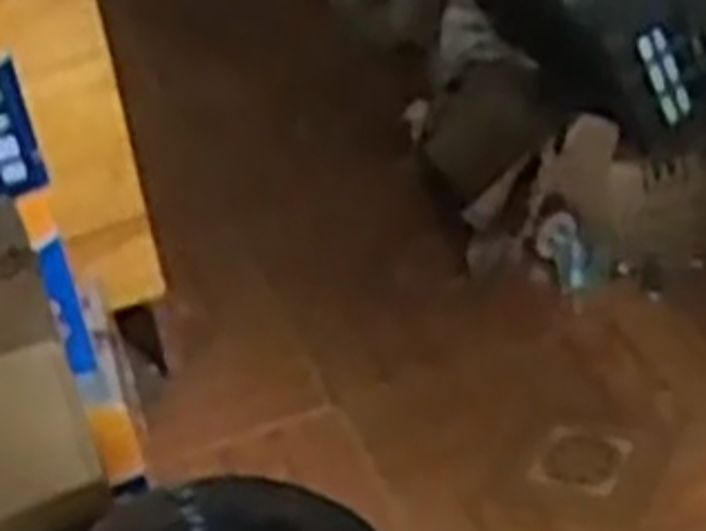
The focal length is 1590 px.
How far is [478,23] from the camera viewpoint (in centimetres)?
206.0

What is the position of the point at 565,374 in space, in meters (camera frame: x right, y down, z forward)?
(0.222, 0.113, 1.653)

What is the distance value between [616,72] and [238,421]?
0.56 meters

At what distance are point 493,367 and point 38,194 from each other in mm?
562

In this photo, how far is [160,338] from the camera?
1.78 meters

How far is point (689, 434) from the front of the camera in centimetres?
160.7

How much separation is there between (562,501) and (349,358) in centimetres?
30.5

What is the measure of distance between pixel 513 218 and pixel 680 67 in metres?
0.25

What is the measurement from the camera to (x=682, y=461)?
158.8cm

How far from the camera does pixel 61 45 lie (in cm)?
157.6

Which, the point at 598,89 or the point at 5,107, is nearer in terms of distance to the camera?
the point at 5,107

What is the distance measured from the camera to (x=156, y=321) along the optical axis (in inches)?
69.42

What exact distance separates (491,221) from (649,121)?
0.22 meters

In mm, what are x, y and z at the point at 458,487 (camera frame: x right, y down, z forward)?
(104, 220, 1564)

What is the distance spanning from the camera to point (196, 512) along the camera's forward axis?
1.15 m

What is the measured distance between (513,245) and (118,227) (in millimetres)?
458

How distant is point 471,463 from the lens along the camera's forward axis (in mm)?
1575

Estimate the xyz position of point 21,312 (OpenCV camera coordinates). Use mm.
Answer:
(-242, 35, 1171)

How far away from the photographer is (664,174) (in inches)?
70.68
